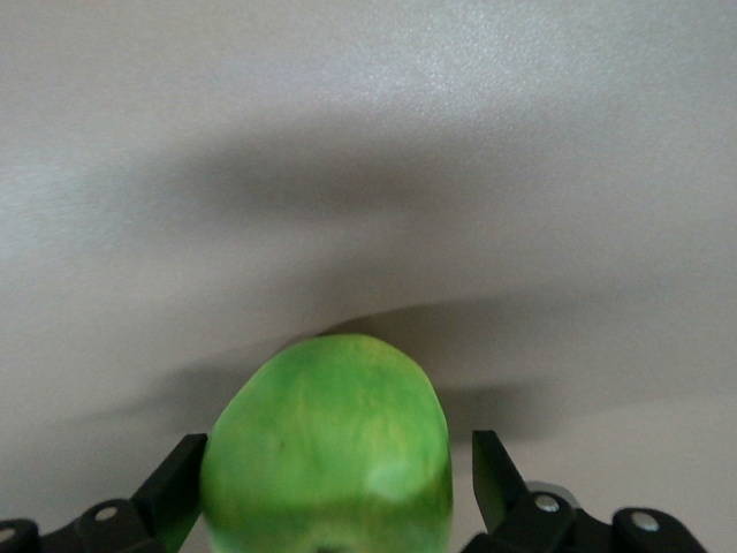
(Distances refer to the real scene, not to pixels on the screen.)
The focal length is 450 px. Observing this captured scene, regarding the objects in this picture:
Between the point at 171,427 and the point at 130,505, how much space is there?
0.084 meters

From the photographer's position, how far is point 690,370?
6.36 inches

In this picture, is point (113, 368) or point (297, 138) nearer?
point (297, 138)

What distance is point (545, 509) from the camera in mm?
101

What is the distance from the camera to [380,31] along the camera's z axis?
131 mm

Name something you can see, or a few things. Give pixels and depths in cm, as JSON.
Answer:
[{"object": "round green apple", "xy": [328, 449], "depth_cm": 11.8}]

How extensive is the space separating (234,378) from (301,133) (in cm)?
9.8

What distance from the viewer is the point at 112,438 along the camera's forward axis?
0.191m

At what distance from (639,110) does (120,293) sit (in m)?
0.188

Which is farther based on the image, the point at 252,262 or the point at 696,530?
the point at 696,530

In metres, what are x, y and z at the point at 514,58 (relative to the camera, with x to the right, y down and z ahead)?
(0.042, -0.065, 0.131)

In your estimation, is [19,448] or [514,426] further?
[19,448]

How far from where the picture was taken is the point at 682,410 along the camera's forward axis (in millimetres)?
168

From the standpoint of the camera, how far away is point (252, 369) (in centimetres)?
17.5

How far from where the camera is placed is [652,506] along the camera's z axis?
0.602 feet

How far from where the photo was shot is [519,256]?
152 millimetres

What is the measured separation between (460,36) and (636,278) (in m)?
0.098

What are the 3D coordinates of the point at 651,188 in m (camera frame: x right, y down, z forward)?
(0.089, -0.029, 0.141)
